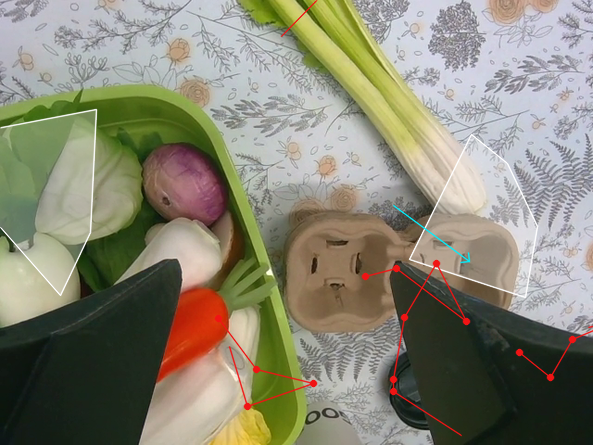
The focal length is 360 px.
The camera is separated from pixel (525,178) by 39.9 cm.
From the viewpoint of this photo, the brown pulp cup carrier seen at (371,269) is 34.3 cm away.
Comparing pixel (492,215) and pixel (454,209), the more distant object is pixel (492,215).
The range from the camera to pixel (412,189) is 38.4 cm.
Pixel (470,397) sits 8.6 cm from the camera.
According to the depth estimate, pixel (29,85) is 31.4 cm from the camera.
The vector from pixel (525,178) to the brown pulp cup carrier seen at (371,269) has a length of 21.5 cm.
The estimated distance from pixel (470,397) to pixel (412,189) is 32.0 cm.
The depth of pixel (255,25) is 32.8 cm.
